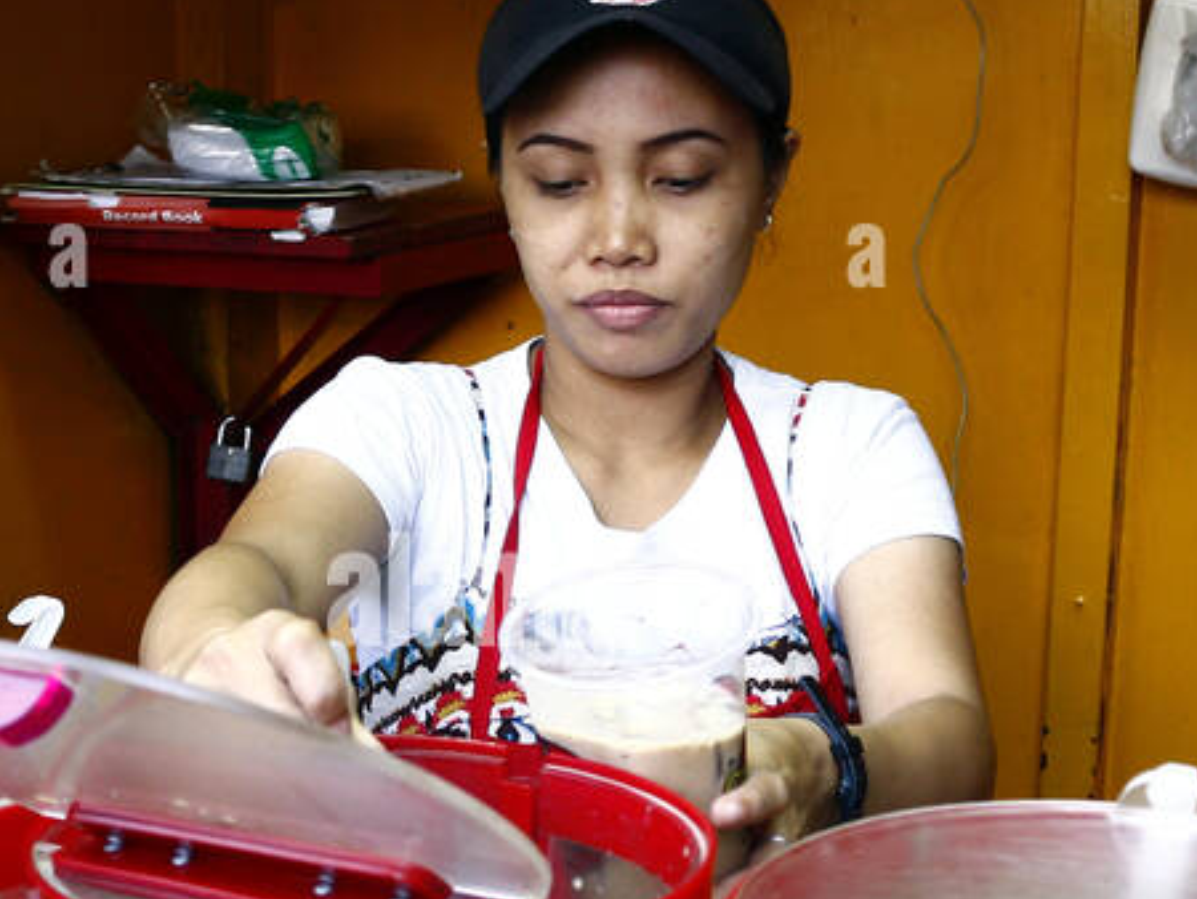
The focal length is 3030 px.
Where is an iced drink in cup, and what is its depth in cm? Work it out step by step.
Location: (645, 676)
Endpoints: (559, 586), (746, 852)
Size in pixels = √((746 - 559)² + (852 - 586)²) = 325 px
Real size ≈ 14.2 cm
Distance = focal length · real size / size in pixels = 3030 · 14.2 / 325 = 132.4 cm
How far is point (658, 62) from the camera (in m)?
1.71
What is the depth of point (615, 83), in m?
1.71
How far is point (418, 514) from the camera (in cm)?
191.1
